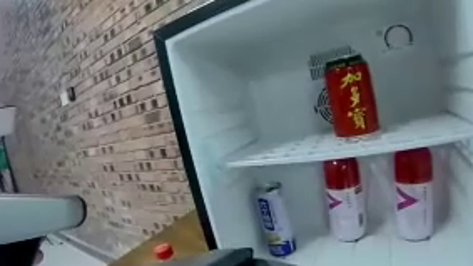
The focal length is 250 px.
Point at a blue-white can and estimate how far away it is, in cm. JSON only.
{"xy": [271, 201], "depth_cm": 42.5}
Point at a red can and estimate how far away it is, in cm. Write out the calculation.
Position in the image: (348, 81)
Opposite edges: (344, 58), (357, 134)
Size in the image = sqrt((357 - 344)^2 + (134 - 58)^2) = 77 px
Actual size ≈ 10.4 cm
Depth = focal length * actual size / size in the image = 250 * 10.4 / 77 = 33.8 cm
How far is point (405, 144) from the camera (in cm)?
27.7
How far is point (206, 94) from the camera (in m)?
0.398
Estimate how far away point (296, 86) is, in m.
0.489
